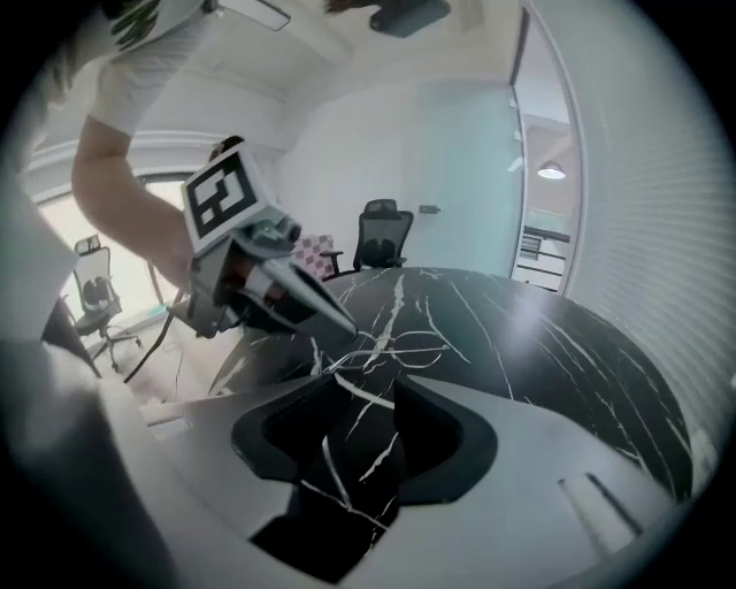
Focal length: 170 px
Tell me: point x=351, y=136 or point x=487, y=158, which is nearer the camera?
Between point x=351, y=136 and point x=487, y=158, the one closer to the camera is point x=487, y=158.

What's the distance from my viewpoint to point x=449, y=204? [feet]
From the lens, point x=449, y=204 is about 4.6 ft away.

Nearer to camera: point x=354, y=388, or point x=383, y=257?
Out of point x=354, y=388 and point x=383, y=257, closest to the camera is point x=354, y=388.

